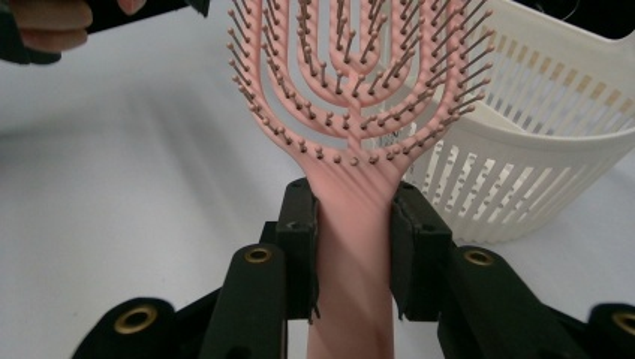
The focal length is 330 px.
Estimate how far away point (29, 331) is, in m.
0.193
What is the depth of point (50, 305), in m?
0.202
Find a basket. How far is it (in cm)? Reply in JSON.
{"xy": [523, 153], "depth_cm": 13.9}
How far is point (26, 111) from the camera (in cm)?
33.1
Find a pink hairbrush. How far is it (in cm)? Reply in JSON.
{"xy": [354, 172], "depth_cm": 8.0}
